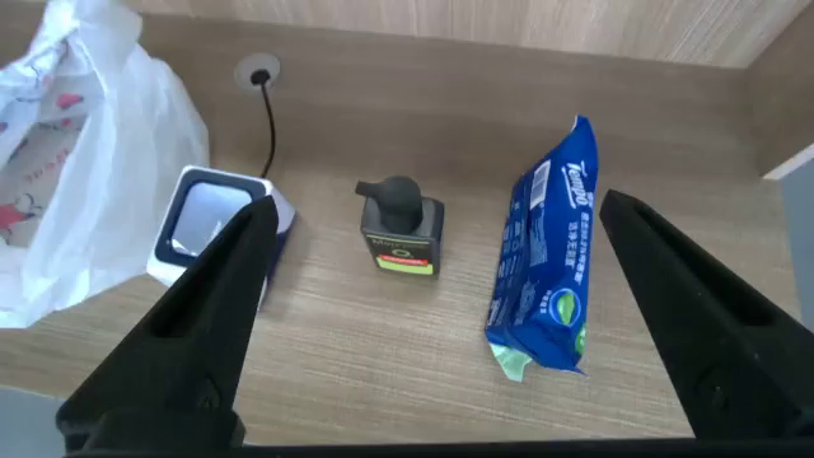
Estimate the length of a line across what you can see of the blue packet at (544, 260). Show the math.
True size ~ 17.3 cm
Edges: (531, 359), (562, 141)
Size in the image = sqrt((562 - 531)**2 + (359 - 141)**2) = 220 px
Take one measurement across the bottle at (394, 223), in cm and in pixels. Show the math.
True size ~ 6.1 cm
Edges: (362, 221), (441, 227)
Size in the image = sqrt((441 - 362)**2 + (227 - 221)**2) = 79 px
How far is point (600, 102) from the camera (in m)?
0.47
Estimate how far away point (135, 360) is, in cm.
6.9
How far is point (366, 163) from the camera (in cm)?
45.7
